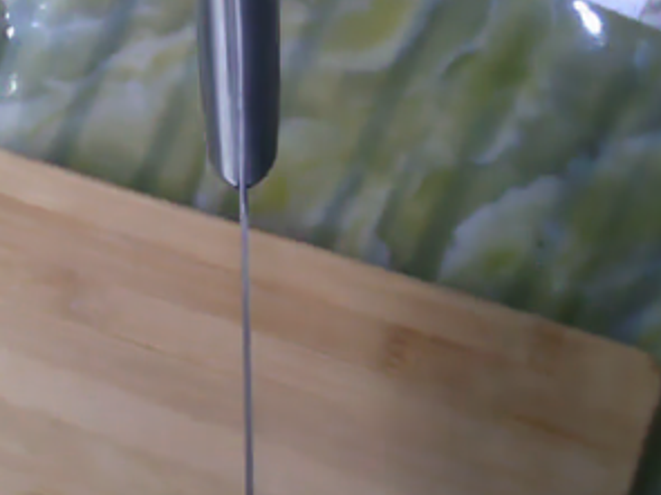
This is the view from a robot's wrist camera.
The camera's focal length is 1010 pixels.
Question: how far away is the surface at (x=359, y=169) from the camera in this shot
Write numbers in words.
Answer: four hundred twelve millimetres

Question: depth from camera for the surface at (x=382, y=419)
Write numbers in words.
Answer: three hundred ninety-three millimetres

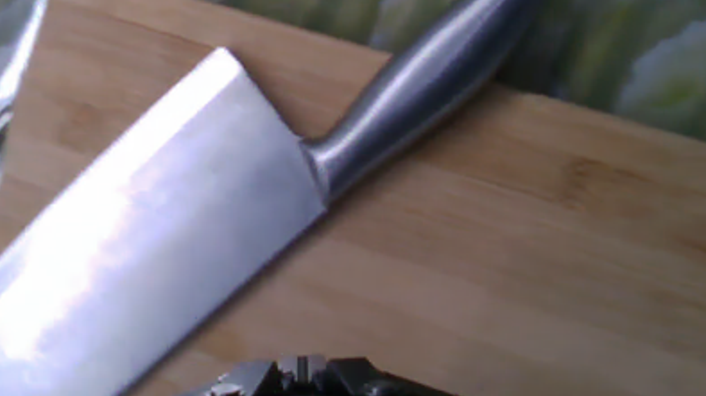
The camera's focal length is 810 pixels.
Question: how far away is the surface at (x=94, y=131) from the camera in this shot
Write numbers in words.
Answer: three hundred forty-nine millimetres

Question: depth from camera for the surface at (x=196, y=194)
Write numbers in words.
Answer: three hundred thirty-nine millimetres

